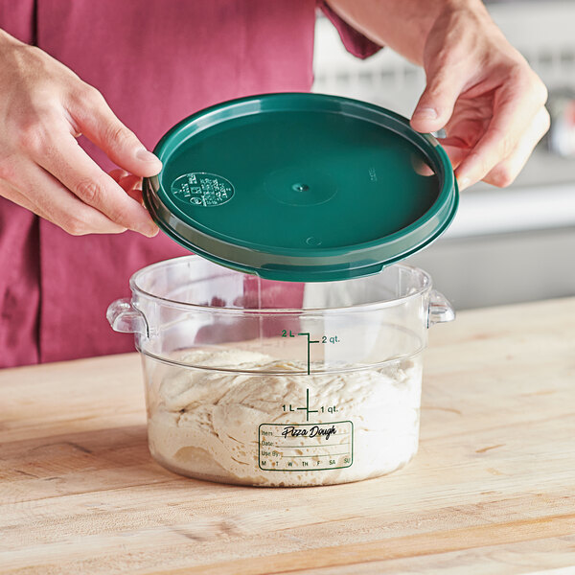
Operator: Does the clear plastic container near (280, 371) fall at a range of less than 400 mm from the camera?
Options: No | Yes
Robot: No
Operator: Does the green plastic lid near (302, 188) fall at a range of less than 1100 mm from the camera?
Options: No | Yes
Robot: Yes
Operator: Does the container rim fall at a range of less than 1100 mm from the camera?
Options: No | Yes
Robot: Yes
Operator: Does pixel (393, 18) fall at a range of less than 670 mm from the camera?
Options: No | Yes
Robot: No
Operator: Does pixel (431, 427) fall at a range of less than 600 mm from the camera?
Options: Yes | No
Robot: No
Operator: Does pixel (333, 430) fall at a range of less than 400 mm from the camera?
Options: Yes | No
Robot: No
